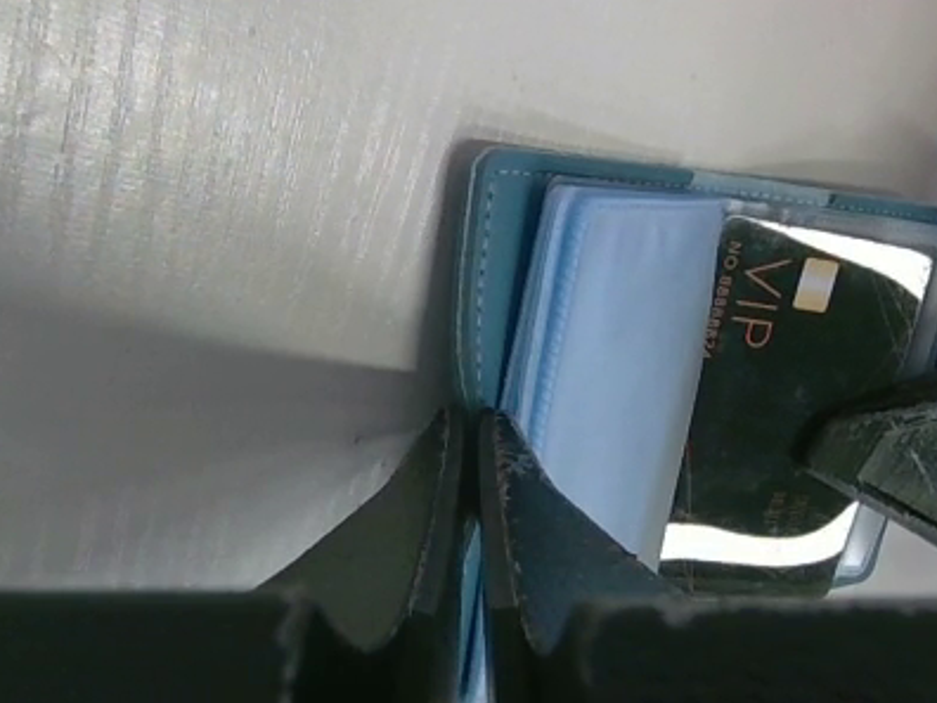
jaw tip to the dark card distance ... 90 millimetres
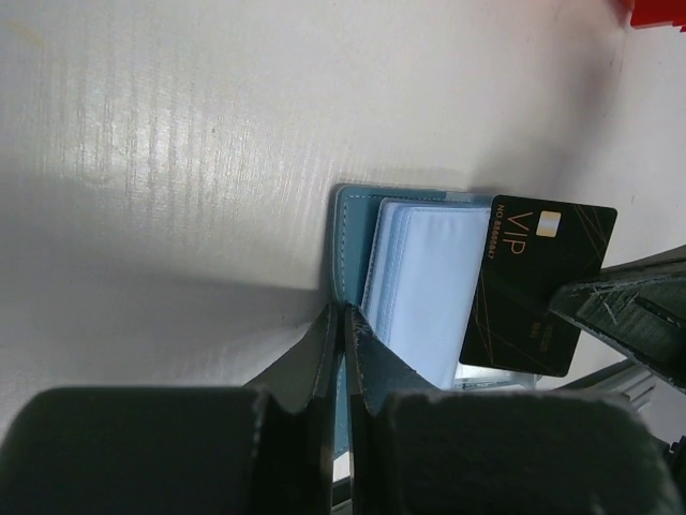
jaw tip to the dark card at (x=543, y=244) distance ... 102 millimetres
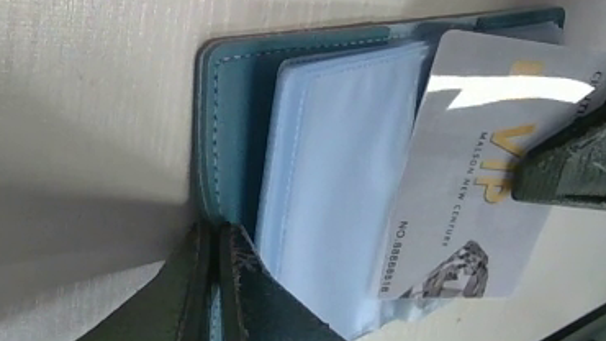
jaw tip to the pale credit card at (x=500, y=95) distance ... 91 millimetres
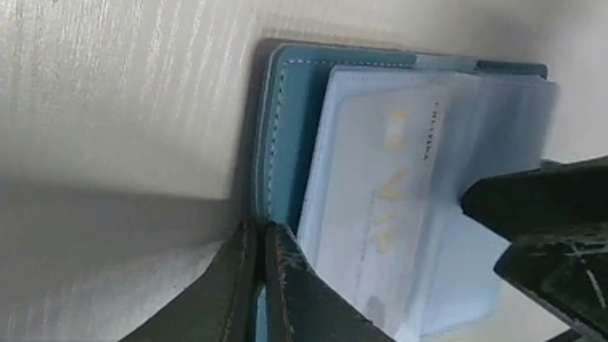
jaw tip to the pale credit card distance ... 55 millimetres
